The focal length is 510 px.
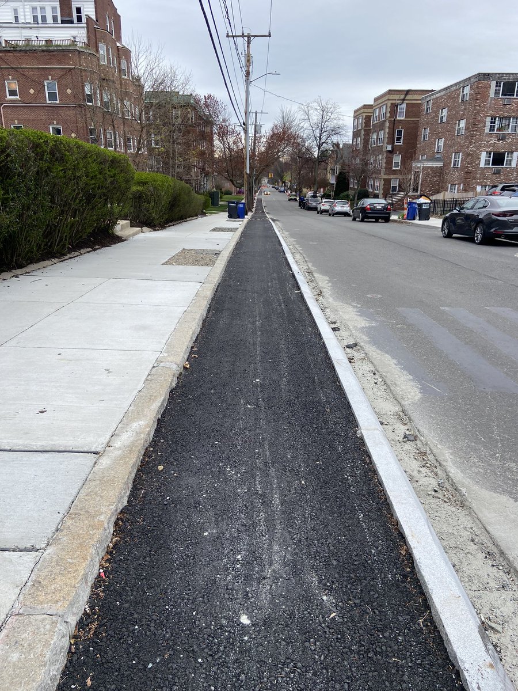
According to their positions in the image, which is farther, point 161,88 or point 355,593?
point 161,88

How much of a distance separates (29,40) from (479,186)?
3791cm

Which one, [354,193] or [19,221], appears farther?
[354,193]

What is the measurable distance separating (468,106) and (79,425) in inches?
1832

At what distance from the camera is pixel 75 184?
989cm

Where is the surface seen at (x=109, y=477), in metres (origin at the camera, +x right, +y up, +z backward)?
(-0.87, -0.77, -2.94)

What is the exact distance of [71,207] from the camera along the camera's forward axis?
10055 millimetres

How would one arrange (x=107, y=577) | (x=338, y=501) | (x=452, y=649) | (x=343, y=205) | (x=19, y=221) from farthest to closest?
(x=343, y=205) → (x=19, y=221) → (x=338, y=501) → (x=107, y=577) → (x=452, y=649)

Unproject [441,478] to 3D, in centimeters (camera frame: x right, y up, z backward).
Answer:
(119, -87, -333)

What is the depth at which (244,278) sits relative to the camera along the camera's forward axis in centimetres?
1022

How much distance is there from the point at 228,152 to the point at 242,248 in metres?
39.8

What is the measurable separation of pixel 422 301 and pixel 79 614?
740 centimetres

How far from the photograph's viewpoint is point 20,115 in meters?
38.8

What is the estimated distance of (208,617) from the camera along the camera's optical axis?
2184mm

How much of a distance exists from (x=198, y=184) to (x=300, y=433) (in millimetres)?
57439

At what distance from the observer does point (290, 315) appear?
735cm

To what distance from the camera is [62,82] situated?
1479 inches

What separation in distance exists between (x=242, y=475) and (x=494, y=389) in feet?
9.20

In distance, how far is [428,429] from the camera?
4008mm

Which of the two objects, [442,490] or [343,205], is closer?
[442,490]

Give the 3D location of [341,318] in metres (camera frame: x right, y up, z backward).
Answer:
(1.19, 0.39, -7.38)

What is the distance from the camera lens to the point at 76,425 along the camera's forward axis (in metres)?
3.58

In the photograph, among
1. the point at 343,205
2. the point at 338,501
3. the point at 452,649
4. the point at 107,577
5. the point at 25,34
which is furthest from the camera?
the point at 25,34
